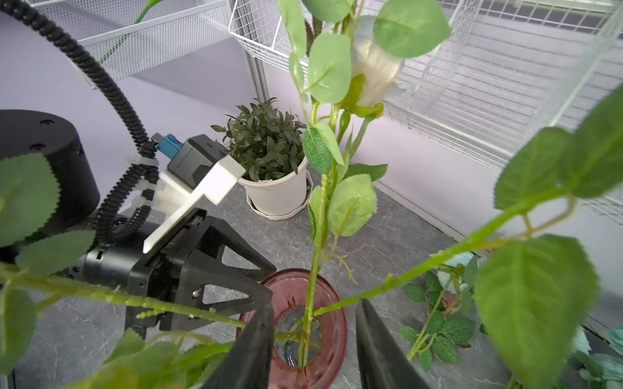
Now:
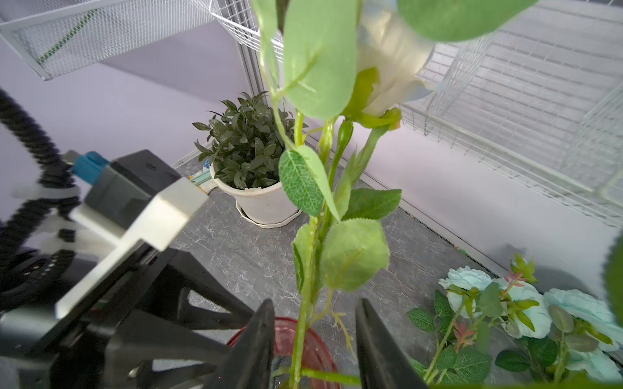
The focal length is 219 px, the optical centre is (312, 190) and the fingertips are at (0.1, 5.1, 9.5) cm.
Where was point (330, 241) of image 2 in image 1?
[336, 196]
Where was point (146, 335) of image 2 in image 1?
[205, 265]
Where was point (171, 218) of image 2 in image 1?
[226, 180]
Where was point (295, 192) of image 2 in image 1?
[312, 157]
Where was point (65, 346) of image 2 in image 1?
[154, 267]
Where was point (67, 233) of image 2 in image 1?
[148, 193]
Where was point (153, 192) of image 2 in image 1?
[215, 160]
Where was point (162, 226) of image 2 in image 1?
[219, 186]
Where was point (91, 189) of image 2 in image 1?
[173, 158]
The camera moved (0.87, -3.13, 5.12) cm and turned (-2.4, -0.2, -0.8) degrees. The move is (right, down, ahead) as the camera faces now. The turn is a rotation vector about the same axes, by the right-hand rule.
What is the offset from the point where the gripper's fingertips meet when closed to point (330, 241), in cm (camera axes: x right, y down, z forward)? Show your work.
In image 1: (336, 196)
Lens distortion: small
With the camera's turn undone = (336, 196) rotated by (2.4, 0.2, 0.8) degrees = (337, 187)
Shift in y = 187 - 241 = -54 px
Pixels from centre = 187 - 190 = -3 px
Depth = (focal length · move down - pixels from centre · move ahead) / shift = (219 · (-3.13) - (-3) · 5.12) / (-54) = (-685.47 - (-15.36)) / (-54) = -670.11 / (-54) = 12.4 cm
Right of the camera ≈ 1.0 cm
Down from the camera ≈ 2.7 cm
Offset = (right, down, depth) - fingertips = (1.0, 2.7, 12.4) - (0.1, 5.1, 9.5) = (0.9, -2.4, 2.9) cm
If I closed now, would that point be between the fingertips? no
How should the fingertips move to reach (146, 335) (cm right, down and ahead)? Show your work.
In image 1: (205, 265)
Lens distortion: small
With the camera's turn undone = (205, 265) rotated by (2.4, 0.2, 0.8) degrees = (206, 253)
Shift in y = 253 - 335 = -82 px
Pixels from centre = 253 - 190 = 63 px
Depth = (focal length · move down - pixels from centre · move ahead) / shift = (219 · (-3.13) - 63 · 5.12) / (-82) = (-685.47 - 322.56) / (-82) = -1008.03 / (-82) = 12.3 cm
Right of the camera ≈ -9.4 cm
Down from the camera ≈ 7.6 cm
Offset = (right, down, depth) - fingertips = (-9.4, 7.6, 12.3) - (0.1, 5.1, 9.5) = (-9.5, 2.5, 2.8) cm
If I closed now, would that point be between the fingertips? no
